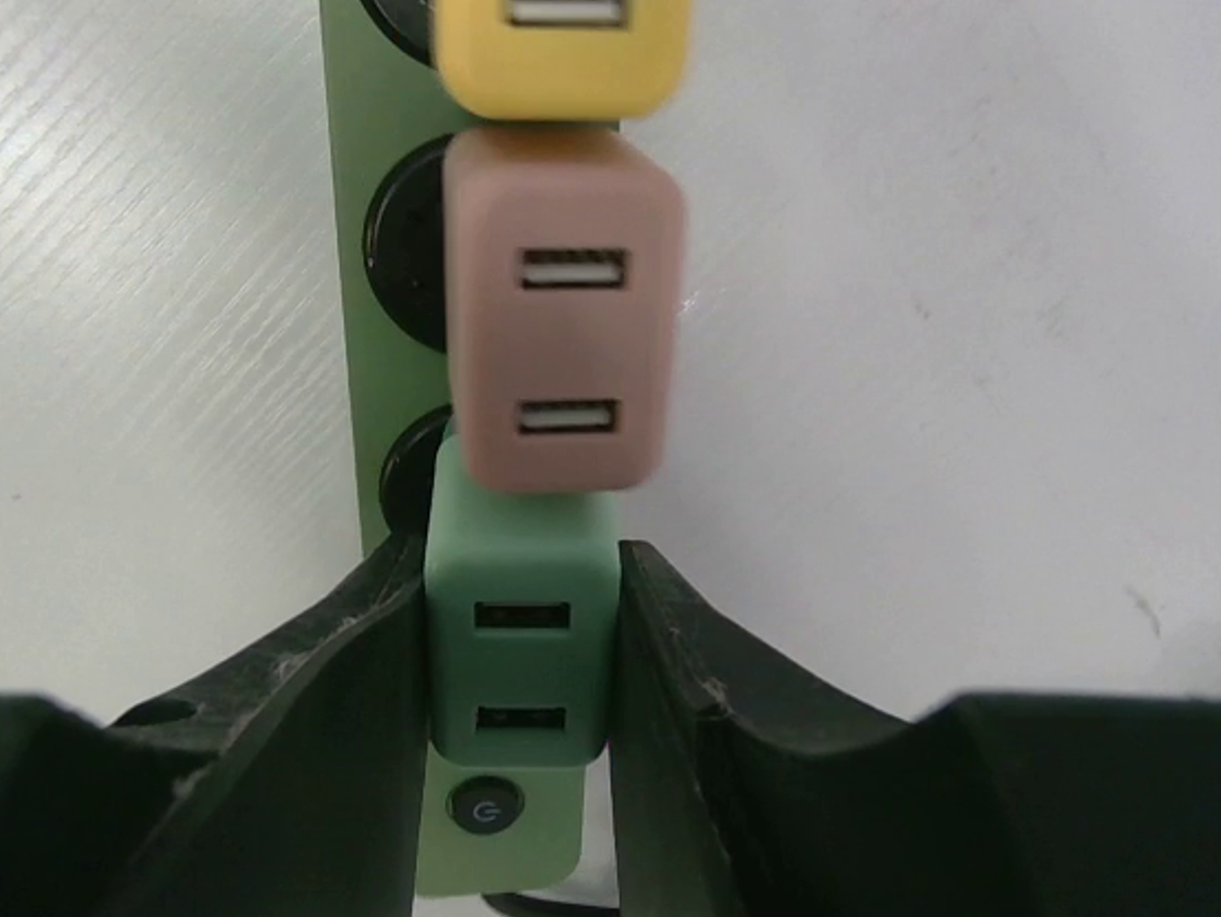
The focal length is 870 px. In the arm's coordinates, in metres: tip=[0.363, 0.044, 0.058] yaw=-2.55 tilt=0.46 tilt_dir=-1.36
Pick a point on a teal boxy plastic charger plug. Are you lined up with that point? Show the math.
Teal boxy plastic charger plug: pixel (523, 569)
Where the gripper would land: (519, 551)
Offset right in the picture ≈ -0.005 m
Offset up in the picture ≈ 0.018 m (measured parallel to the ground, though from here the point appears below the landing spot)
Picture right, in the arm's axes = (cos(yaw), sin(yaw)) = (cos(-2.55), sin(-2.55)) = (-0.830, -0.558)
Picture up, in the arm's axes = (-sin(yaw), cos(yaw)) = (0.558, -0.830)
Move = offset right * picture right + offset up * picture up = -0.005 * (-0.830, -0.558) + 0.018 * (0.558, -0.830) = (0.014, -0.012) m
New position = tip + move = (0.363, 0.044) + (0.014, -0.012) = (0.377, 0.032) m
Distance to move = sqrt(0.014^2 + (-0.012)^2) = 0.018 m
Lined up (within 0.02 m)? 0.018 < 0.02, so yes
